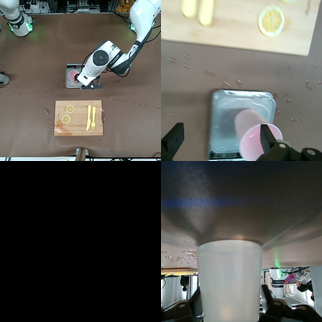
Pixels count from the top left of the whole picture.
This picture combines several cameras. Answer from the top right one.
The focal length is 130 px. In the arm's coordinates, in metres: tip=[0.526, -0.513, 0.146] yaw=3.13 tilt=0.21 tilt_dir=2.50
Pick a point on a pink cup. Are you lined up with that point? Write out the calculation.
Pink cup: pixel (252, 132)
Going straight down, the gripper lands at: (216, 99)
Error right in the image ≈ 0.055 m
Error up in the image ≈ -0.035 m
Image right, in the arm's axes = (cos(yaw), sin(yaw)) = (cos(3.13), sin(3.13)) = (-1.000, 0.012)
Image up, in the arm's axes = (-sin(yaw), cos(yaw)) = (-0.012, -1.000)
Move = error right * image right + error up * image up = 0.055 * (-1.000, 0.012) + (-0.035) * (-0.012, -1.000) = (-0.055, 0.036) m
Goal = tip + move = (0.526, -0.513) + (-0.055, 0.036) = (0.471, -0.477) m
Distance to move = sqrt((-0.055)^2 + 0.036^2) = 0.066 m
Lined up (within 0.02 m)? 0.066 >= 0.02, so no
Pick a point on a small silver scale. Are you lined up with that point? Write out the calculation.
Small silver scale: pixel (223, 123)
Going straight down, the gripper lands at: (216, 99)
Error right in the image ≈ 0.014 m
Error up in the image ≈ -0.056 m
Image right, in the arm's axes = (cos(yaw), sin(yaw)) = (cos(3.13), sin(3.13)) = (-1.000, 0.012)
Image up, in the arm's axes = (-sin(yaw), cos(yaw)) = (-0.012, -1.000)
Move = error right * image right + error up * image up = 0.014 * (-1.000, 0.012) + (-0.056) * (-0.012, -1.000) = (-0.013, 0.056) m
Goal = tip + move = (0.526, -0.513) + (-0.013, 0.056) = (0.513, -0.457) m
Distance to move = sqrt((-0.013)^2 + 0.056^2) = 0.057 m
Lined up (within 0.02 m)? 0.057 >= 0.02, so no
